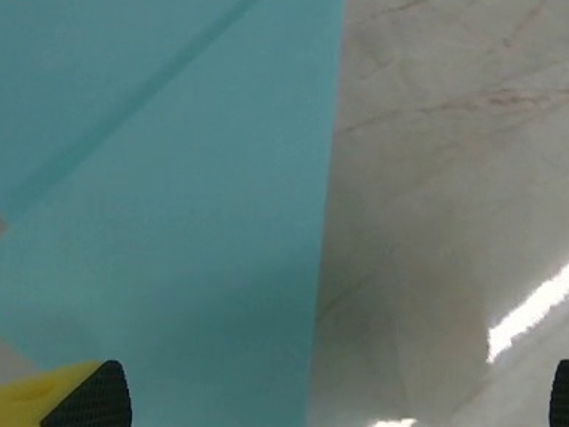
How far back from the lens is pixel (365,9)? Report lengths in centimetres.
Answer:
13.3
How far apart, point to point, are pixel (428,325) and pixel (249,183)? Report lengths in centimetres.
Answer:
5.4
Along the viewing direction, how far away is pixel (428,325)? Report lengths in centimetres.
Answer:
13.7
Would pixel (322,340) be more than 29cm from the camera in this shot?
Answer:
no
Give me the range from the camera to pixel (443,110). Report lengths in centimetres.
Answer:
13.4
Estimate the distance that separates pixel (365,9) and pixel (443,110). Report lengths in centimetres.
Answer:
3.0
Tell me how far into the scene pixel (529,46) sits, measured from the camera. Report lengths in centimetres.
Answer:
13.2
distance camera pixel (249,183)
Report lengths in centimetres.
Answer:
13.6
